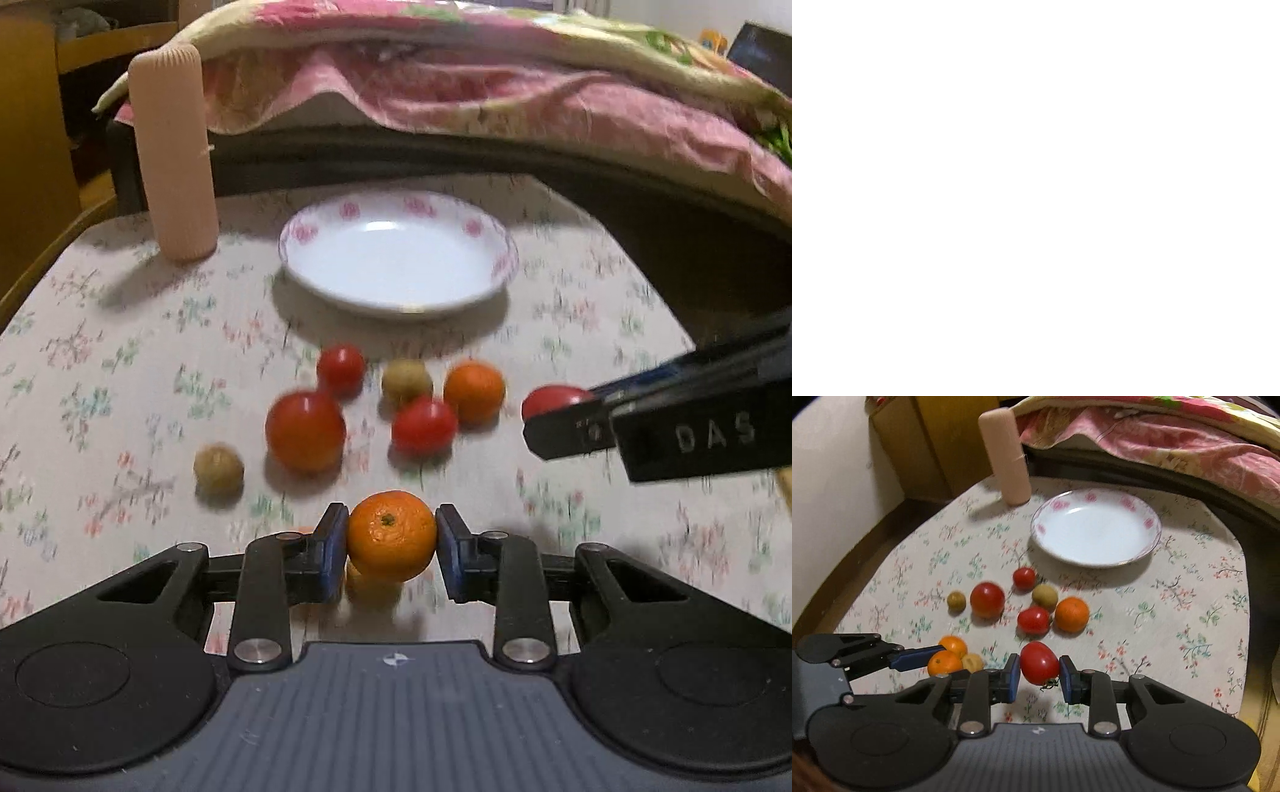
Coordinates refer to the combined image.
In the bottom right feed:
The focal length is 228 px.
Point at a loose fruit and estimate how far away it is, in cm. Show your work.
Position in the image: (1033, 619)
Edges: (1018, 613), (1048, 629)
Size in pixels = √((1048 - 1018)² + (629 - 613)²) = 34 px
True size ≈ 3.6 cm
Distance from the camera = focal length × true size / size in pixels = 228 × 3.6 / 34 = 24.1 cm
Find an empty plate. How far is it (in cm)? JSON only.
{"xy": [1097, 500], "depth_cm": 34.0}
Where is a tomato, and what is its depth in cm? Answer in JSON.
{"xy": [1039, 663], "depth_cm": 13.3}
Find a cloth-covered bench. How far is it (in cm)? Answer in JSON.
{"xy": [1173, 609], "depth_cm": 22.9}
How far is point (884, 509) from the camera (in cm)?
87.4
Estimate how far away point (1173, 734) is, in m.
0.047
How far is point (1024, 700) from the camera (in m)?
0.210
